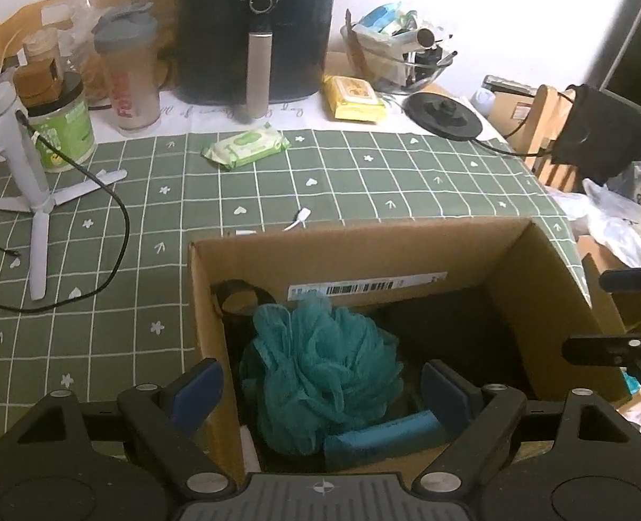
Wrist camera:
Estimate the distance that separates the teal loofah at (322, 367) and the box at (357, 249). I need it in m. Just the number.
0.080

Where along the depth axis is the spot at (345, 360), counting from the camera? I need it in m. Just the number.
0.258

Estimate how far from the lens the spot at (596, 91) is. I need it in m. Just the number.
0.603

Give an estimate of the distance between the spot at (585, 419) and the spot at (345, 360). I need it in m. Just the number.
0.192

